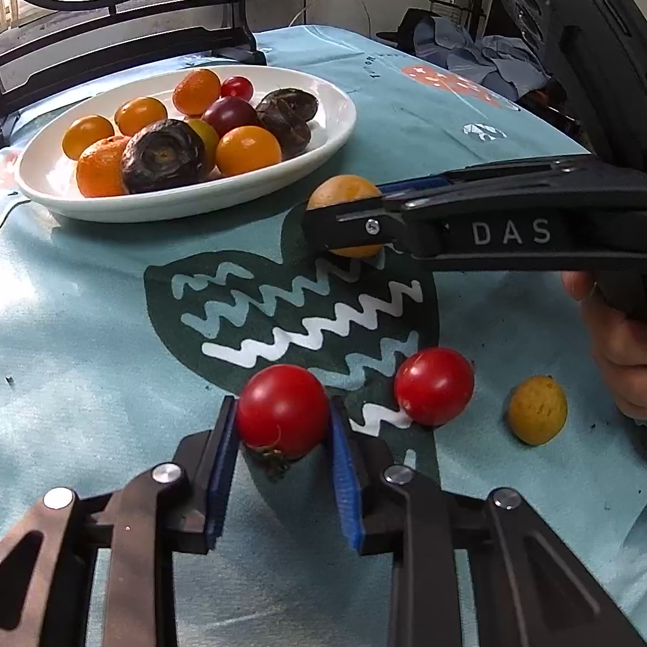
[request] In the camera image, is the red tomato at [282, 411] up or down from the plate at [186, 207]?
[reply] down
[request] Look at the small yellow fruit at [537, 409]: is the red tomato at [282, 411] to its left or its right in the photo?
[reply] left
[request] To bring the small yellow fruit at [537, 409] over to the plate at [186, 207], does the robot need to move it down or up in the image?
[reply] up
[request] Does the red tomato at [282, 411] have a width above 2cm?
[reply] Yep.
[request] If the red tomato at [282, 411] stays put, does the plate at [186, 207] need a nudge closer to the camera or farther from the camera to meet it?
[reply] closer
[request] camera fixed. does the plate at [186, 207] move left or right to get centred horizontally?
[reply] right
